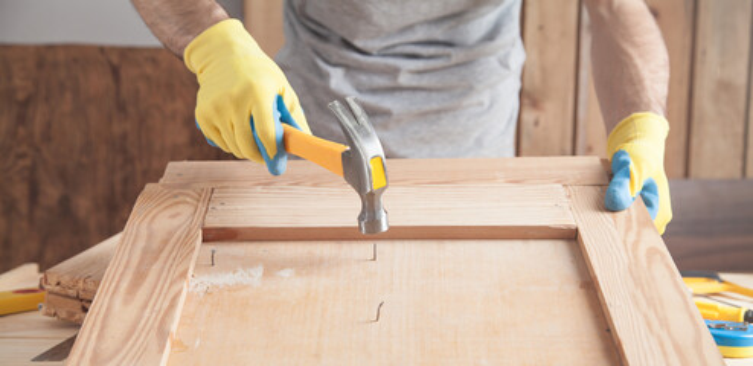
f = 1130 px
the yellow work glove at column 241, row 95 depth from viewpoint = 3.9 feet
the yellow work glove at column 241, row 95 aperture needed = 0.3 feet
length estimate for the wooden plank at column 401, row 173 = 1.6 feet
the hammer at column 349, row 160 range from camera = 3.5 feet
